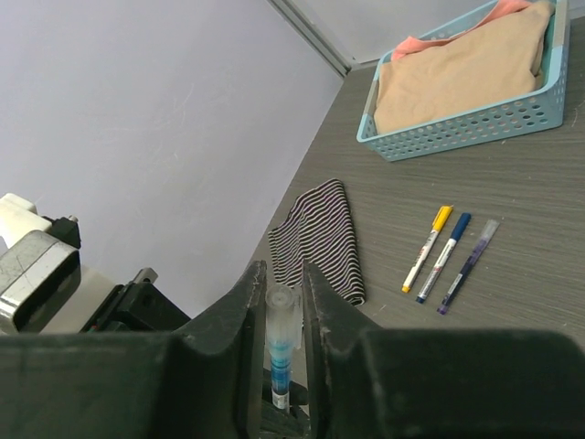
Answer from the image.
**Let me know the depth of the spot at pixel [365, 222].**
64.1 cm.

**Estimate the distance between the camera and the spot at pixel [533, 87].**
44.2 cm.

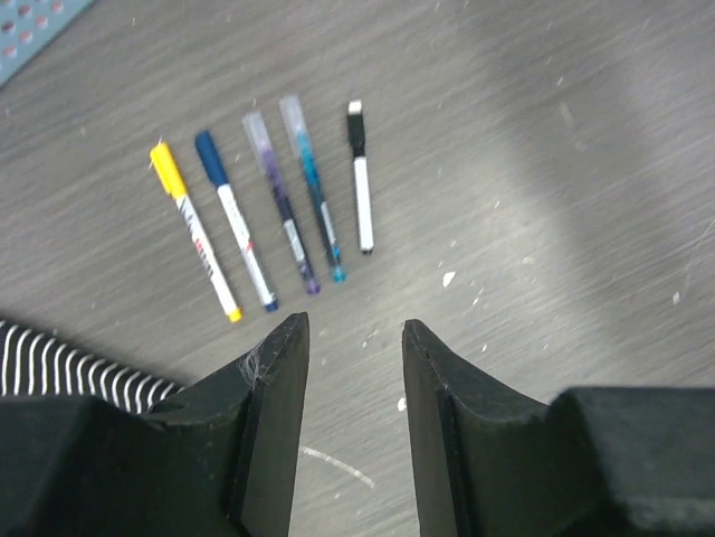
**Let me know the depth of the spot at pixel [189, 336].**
33.9 cm.

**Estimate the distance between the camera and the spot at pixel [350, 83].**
32.4 cm.

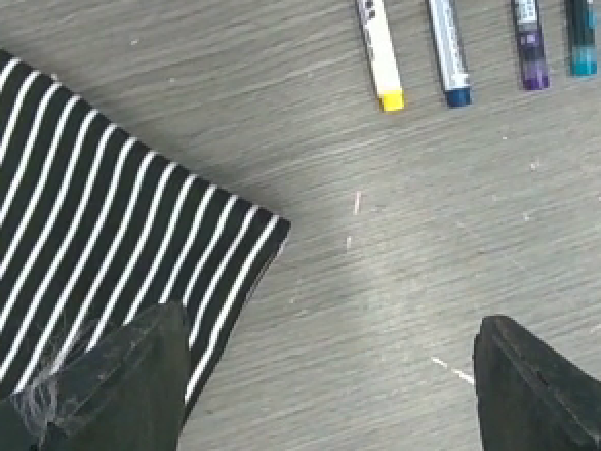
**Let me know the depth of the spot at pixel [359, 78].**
34.2 cm.

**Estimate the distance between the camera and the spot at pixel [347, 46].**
34.1 cm.

